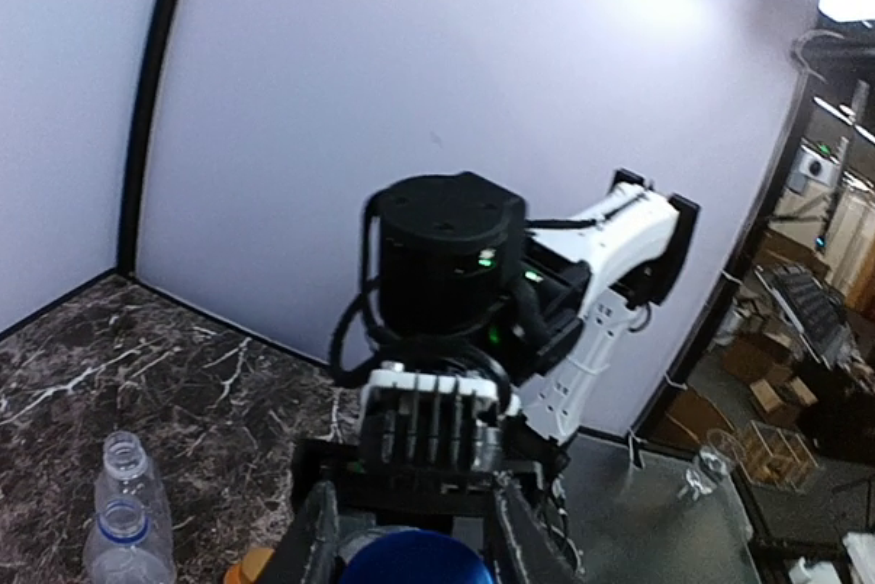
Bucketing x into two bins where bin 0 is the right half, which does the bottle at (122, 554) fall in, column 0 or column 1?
column 1
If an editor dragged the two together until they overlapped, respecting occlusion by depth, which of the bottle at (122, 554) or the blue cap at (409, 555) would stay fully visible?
the blue cap
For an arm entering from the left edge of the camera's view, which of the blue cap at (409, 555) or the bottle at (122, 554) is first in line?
the bottle
